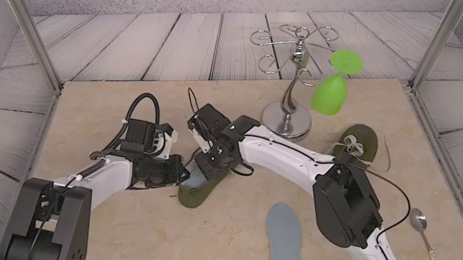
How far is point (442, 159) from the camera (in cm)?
107.6
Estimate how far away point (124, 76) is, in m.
1.267
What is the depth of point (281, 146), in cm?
66.8
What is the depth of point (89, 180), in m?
0.569
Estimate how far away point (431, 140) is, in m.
1.115
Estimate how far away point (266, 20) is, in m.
1.101
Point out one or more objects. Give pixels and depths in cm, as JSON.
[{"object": "silver metal glass stand", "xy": [293, 48], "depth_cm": 92.4}, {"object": "hanging green plastic wine glass", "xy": [329, 94], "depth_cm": 96.6}]
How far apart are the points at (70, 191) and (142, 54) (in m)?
0.738
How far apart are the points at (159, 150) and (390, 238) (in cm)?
58.1
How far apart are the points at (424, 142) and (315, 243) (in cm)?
46.8
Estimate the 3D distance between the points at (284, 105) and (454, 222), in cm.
50.5
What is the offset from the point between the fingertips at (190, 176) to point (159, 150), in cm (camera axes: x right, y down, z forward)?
-6.4, -7.3, -9.6
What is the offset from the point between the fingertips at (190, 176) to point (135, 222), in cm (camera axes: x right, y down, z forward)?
-13.3, 11.2, -1.4
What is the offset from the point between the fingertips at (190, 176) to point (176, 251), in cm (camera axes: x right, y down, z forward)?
-2.9, 16.4, -6.3
